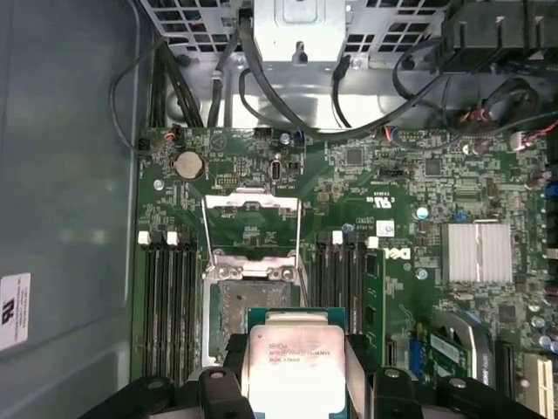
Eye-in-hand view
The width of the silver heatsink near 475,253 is 46 mm.
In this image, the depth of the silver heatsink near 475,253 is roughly 237 mm.
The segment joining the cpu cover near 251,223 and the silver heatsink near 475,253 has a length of 158 mm.
